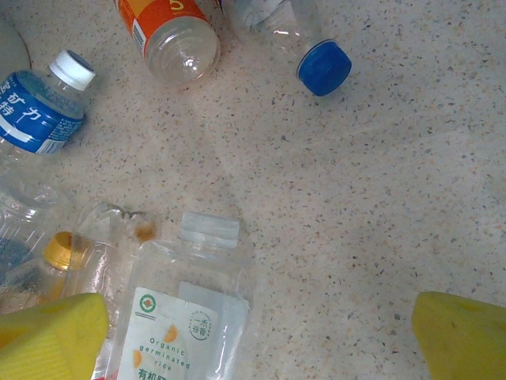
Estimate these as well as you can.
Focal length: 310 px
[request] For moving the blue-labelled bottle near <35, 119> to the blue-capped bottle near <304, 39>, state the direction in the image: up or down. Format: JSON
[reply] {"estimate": "up"}
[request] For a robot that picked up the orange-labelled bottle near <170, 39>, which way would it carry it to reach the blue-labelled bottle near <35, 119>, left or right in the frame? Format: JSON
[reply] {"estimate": "left"}
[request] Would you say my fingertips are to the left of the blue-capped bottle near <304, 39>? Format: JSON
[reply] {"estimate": true}
